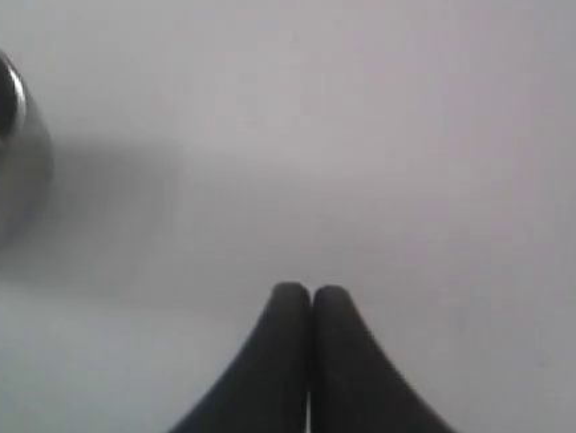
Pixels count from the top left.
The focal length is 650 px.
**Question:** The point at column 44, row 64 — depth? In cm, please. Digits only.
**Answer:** 30.8

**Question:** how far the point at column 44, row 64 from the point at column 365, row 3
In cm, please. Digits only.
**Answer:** 17.0

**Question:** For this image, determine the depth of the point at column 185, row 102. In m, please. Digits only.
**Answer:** 0.312

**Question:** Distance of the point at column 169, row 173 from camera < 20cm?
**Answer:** No

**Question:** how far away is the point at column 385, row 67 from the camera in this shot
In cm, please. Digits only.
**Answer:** 34.2

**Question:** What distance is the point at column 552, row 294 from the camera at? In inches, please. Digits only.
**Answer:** 12.1

